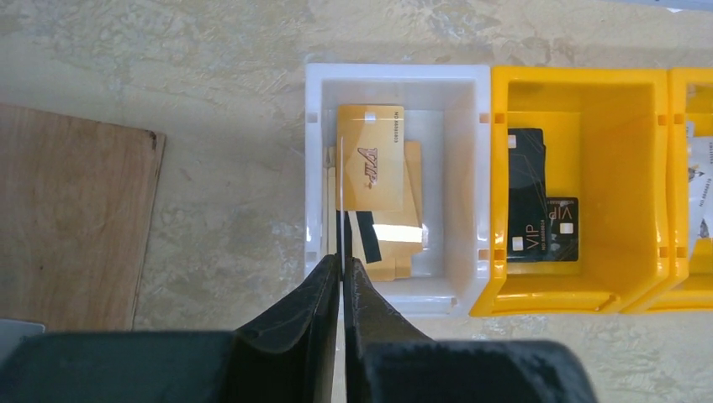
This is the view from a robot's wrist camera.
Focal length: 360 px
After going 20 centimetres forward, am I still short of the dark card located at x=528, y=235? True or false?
false
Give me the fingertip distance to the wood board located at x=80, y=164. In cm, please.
I'd put it at 27 centimetres.
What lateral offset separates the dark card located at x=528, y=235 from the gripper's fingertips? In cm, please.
15 centimetres right, approximately.
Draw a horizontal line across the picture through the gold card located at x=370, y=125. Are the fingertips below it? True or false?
True.
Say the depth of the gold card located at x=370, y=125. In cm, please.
Depth: 29 centimetres.
